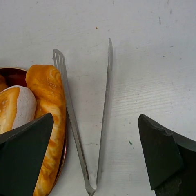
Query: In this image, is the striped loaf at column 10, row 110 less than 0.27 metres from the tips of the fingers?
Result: Yes.
